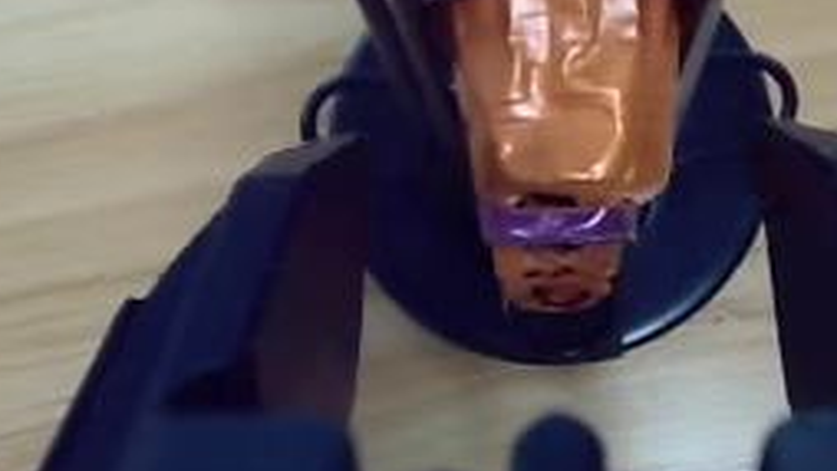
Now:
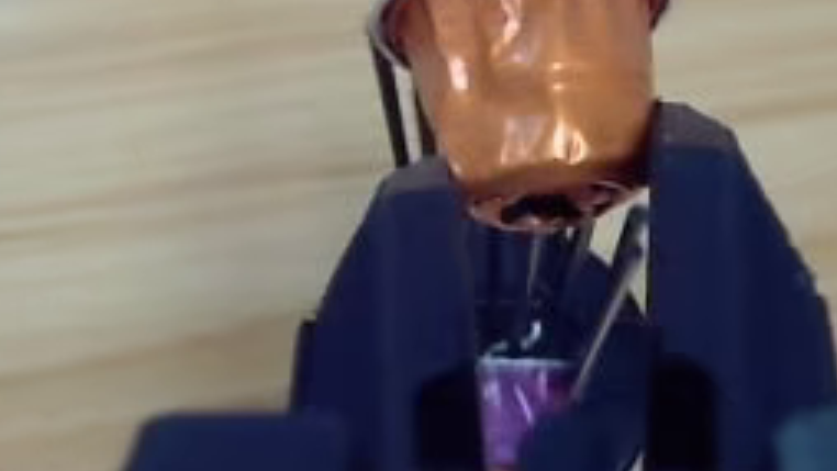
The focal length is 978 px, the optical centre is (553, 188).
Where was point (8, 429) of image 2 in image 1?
out of view
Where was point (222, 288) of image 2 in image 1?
[164, 41]
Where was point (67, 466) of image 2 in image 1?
out of view
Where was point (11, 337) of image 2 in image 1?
out of view
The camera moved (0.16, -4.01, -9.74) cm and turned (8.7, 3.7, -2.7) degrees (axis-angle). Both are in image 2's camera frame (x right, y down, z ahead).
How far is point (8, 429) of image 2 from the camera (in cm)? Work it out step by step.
In image 1: out of view, so can't triangulate
Depth by eye ~ 32.3 cm
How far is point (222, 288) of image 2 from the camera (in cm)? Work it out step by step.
In image 1: (164, 41)
Lens distortion: small
With the camera's turn undone = (164, 41) rotated by (-8.7, -3.7, 2.7) degrees = (98, 169)
Shift in x = 98 - 222 = -124 px
Pixels from centre = 98 - 553 = -455 px
Depth = (focal length * move right - pixels from centre * move ahead) / shift = (978 * 0.16 - (-455) * (-9.74)) / (-124) = (156.48 - 4431.7) / (-124) = -4275.22 / (-124) = 34.5 cm
